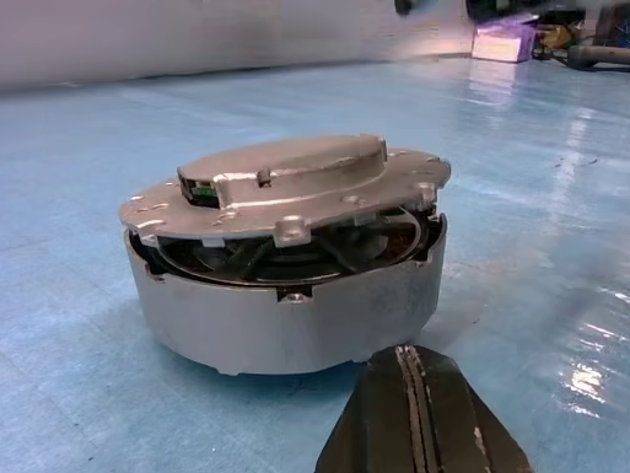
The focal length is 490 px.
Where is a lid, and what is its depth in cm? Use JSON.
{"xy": [285, 183], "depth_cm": 10.6}
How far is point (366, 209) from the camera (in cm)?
10.4
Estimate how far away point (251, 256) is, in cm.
10.9
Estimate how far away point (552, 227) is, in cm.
22.0
